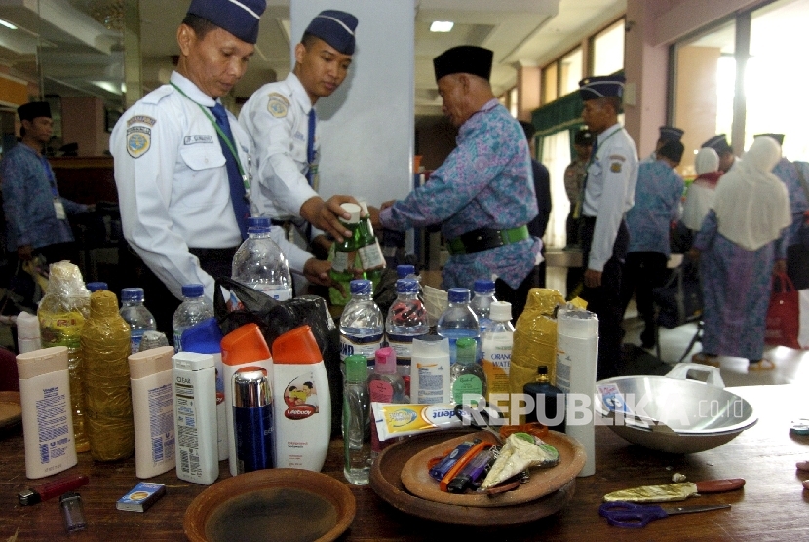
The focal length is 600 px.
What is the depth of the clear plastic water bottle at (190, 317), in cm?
124.5
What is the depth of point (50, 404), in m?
0.96
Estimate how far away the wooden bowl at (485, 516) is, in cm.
76.7
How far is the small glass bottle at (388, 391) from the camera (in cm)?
101.0
